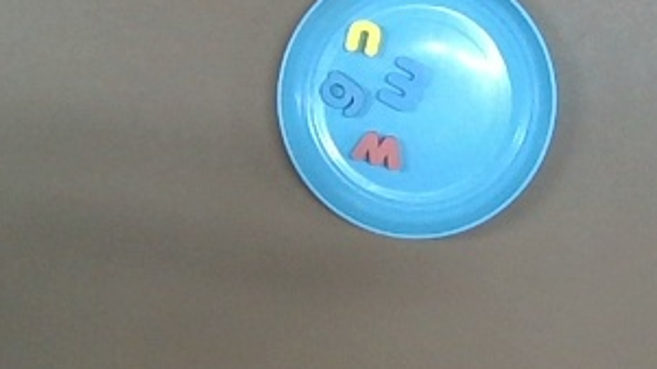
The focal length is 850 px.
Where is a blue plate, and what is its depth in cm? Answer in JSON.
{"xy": [420, 81], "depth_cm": 61.5}
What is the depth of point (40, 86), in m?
0.625
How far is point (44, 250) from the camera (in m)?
0.634
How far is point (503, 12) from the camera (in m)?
0.605
